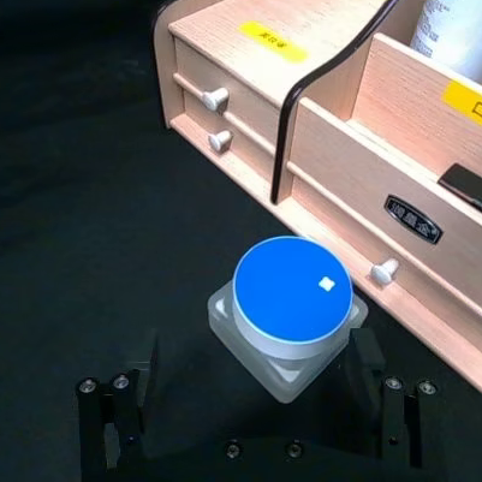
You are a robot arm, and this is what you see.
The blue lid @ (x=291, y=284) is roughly 5.2 centimeters across.
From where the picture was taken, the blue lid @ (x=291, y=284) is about 21.4 centimeters away.
